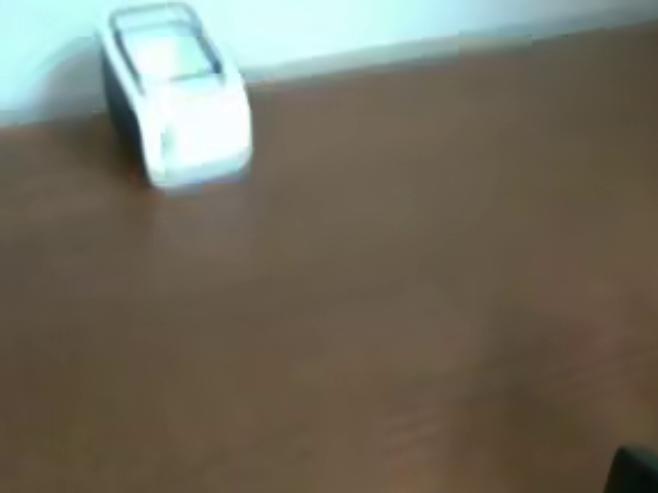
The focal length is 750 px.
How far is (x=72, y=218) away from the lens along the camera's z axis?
518mm

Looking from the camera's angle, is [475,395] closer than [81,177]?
Yes

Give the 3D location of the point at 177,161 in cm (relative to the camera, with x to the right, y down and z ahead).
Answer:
(-11.6, -6.5, 55.7)

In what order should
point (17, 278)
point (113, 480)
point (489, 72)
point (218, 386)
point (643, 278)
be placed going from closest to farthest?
point (113, 480) < point (218, 386) < point (17, 278) < point (643, 278) < point (489, 72)

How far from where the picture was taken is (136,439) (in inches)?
15.07

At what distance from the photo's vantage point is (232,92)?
0.561 m

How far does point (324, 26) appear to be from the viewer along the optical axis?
0.723 m

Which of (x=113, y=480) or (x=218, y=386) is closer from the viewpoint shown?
(x=113, y=480)

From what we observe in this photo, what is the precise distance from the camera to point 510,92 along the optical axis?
2.489 feet

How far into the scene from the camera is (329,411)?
417 mm

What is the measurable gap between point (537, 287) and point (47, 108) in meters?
0.427

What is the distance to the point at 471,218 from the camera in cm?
57.8

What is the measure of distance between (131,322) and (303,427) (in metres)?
0.126

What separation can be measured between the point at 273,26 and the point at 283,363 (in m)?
0.376

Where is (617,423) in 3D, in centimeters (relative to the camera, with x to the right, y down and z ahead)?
(16.0, 9.9, 44.0)

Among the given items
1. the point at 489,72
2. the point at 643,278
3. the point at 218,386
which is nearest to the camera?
the point at 218,386

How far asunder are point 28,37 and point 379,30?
348 mm

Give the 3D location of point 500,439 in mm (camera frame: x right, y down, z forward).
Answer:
(91, 104, 419)

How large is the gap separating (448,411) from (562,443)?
62 mm

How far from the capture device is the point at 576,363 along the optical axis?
0.473 m

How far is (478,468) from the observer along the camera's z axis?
401 mm

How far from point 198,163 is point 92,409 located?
0.234 meters

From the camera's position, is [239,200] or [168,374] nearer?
[168,374]
